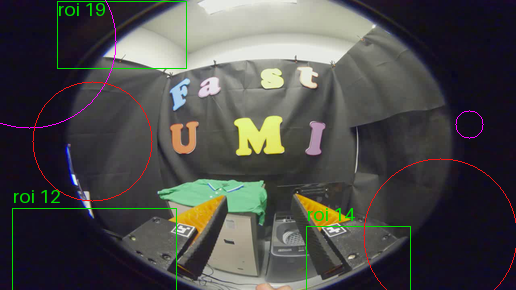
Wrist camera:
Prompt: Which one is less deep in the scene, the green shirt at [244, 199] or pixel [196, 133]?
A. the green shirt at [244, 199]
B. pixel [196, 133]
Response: A

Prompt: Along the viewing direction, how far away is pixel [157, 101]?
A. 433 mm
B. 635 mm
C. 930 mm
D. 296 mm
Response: C

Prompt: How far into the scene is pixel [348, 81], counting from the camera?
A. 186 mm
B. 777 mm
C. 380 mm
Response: B

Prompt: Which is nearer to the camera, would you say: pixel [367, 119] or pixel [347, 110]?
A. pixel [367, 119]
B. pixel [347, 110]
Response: A

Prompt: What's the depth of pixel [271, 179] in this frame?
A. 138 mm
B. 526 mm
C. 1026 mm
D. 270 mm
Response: C

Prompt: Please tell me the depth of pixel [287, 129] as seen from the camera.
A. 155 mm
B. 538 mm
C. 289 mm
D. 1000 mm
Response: D

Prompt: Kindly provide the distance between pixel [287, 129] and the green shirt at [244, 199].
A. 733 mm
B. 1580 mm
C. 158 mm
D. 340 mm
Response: A

